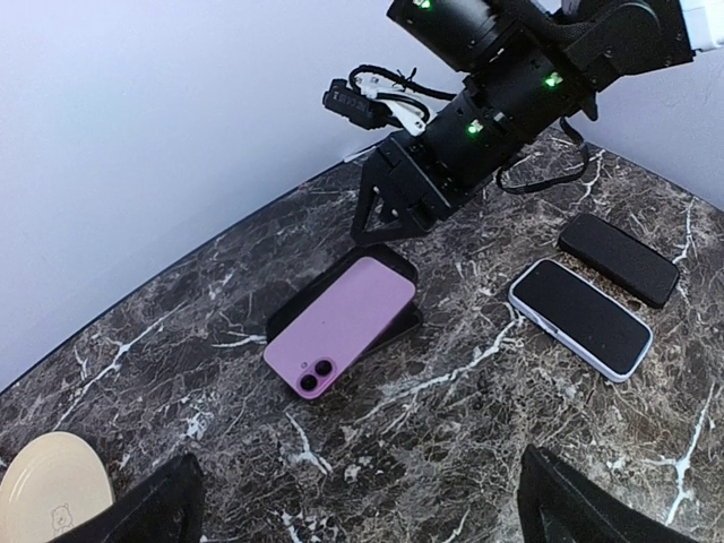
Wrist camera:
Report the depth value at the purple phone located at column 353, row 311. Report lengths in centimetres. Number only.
35.1
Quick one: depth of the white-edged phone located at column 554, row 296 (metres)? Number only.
0.353
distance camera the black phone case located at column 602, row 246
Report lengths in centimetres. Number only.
38.6
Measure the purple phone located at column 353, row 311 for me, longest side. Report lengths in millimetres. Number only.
143
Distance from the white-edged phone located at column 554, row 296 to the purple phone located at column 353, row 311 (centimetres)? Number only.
20.2
